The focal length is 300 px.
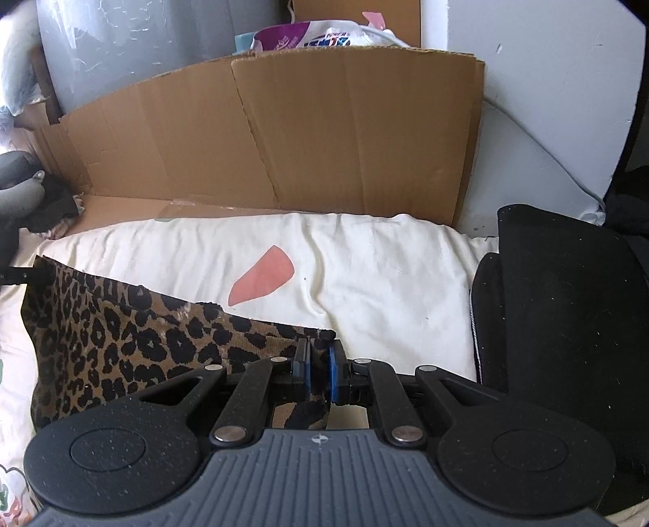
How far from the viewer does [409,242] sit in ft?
0.92

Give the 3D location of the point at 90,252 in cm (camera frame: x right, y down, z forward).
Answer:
(-34.8, -3.8, 35.4)

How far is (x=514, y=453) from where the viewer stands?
45 millimetres

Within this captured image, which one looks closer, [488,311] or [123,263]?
[488,311]

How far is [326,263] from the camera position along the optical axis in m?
0.29

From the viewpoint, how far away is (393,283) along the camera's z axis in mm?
262

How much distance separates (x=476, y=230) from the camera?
322 mm

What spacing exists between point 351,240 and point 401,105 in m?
0.14

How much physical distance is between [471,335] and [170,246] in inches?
13.56

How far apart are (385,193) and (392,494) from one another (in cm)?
30.2

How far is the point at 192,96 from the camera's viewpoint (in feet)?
0.93

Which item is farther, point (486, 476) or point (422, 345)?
point (422, 345)

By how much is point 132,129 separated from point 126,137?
0.093ft

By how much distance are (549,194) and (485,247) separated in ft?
0.36

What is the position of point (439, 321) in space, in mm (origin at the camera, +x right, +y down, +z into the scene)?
(94, 35, 234)

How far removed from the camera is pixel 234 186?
373mm

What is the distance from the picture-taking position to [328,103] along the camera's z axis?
24.3cm

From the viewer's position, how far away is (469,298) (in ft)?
0.79

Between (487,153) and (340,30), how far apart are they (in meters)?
0.21

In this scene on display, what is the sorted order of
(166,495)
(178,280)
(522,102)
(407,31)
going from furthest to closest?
1. (407,31)
2. (178,280)
3. (522,102)
4. (166,495)

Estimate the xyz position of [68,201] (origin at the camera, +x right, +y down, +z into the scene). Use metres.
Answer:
(-0.544, -0.163, 0.458)

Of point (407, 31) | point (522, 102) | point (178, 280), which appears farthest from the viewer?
point (407, 31)

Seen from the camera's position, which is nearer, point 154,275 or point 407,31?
point 154,275
